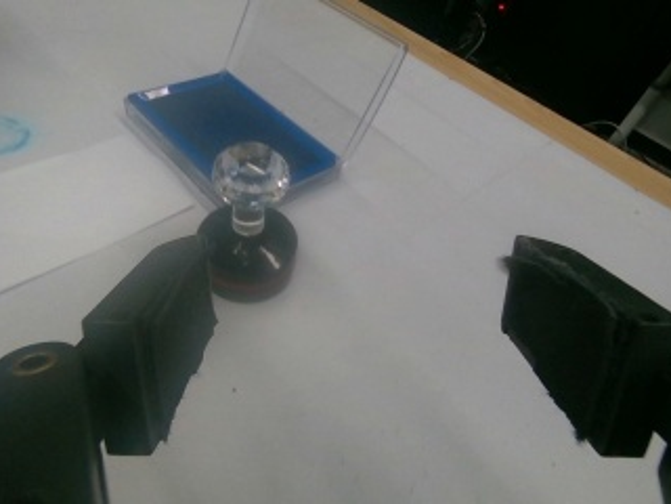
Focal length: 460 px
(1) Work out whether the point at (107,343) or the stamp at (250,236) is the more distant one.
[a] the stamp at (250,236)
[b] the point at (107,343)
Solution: a
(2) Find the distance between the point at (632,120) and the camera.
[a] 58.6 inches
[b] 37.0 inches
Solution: a
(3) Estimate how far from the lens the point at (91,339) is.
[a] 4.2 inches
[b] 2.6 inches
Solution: b
